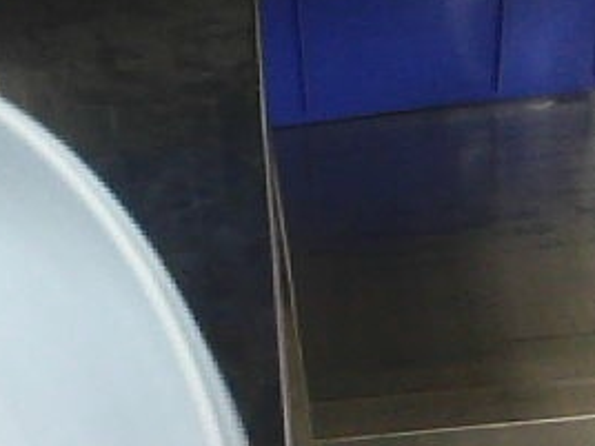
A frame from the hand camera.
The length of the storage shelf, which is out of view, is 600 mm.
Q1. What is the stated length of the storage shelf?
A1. The stated length of the storage shelf is 600 mm.

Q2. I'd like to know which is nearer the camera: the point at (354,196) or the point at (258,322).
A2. the point at (258,322)

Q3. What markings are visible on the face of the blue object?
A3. The blue face has dark, roughly vertical lines running along it.

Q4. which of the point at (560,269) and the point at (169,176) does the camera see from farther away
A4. the point at (560,269)

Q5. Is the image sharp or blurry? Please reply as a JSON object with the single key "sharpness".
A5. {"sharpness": "blurry"}

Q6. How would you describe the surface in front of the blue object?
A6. It is a dark, smooth, slightly reflective surface with a lighter edge.

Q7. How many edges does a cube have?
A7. A cube has twelve edges.

